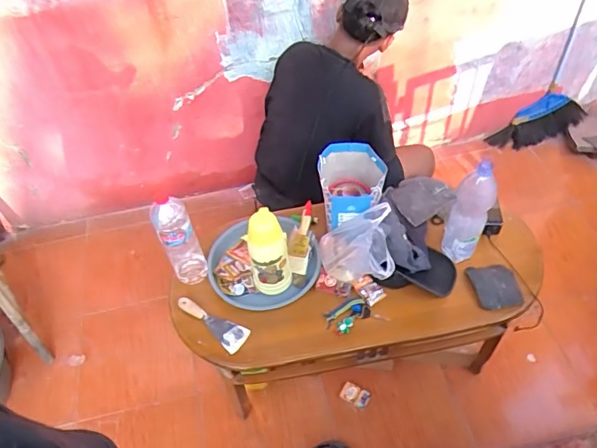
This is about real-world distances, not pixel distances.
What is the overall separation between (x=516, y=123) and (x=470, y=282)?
122.3 centimetres

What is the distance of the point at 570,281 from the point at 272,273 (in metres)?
1.085

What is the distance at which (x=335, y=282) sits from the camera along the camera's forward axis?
47.25 inches

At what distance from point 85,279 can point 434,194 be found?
126.3 cm

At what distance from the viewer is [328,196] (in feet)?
3.908

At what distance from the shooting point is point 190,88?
4.854 feet

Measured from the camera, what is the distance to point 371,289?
3.946 ft

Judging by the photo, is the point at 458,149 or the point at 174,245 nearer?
the point at 174,245

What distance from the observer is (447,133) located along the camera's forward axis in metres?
2.091

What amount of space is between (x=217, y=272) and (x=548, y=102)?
5.451 feet

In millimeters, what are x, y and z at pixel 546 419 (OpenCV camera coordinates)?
(881, 693, 1731)

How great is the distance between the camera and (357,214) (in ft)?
3.850

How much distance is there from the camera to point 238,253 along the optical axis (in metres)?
1.259

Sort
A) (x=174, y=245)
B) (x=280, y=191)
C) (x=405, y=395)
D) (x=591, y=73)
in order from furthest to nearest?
1. (x=591, y=73)
2. (x=280, y=191)
3. (x=405, y=395)
4. (x=174, y=245)

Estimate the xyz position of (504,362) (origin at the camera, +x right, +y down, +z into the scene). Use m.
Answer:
(0.669, 0.450, 1.584)

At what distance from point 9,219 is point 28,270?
19.5 centimetres

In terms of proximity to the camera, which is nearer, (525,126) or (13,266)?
(13,266)

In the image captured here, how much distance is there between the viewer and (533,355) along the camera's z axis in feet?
5.193

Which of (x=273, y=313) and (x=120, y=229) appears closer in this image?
(x=273, y=313)

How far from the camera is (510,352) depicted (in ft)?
5.211

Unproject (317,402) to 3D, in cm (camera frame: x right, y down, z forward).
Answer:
(5.8, 54.7, 150.0)

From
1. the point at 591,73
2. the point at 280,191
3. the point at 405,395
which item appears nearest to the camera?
the point at 405,395

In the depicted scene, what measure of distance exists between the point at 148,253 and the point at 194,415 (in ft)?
1.934
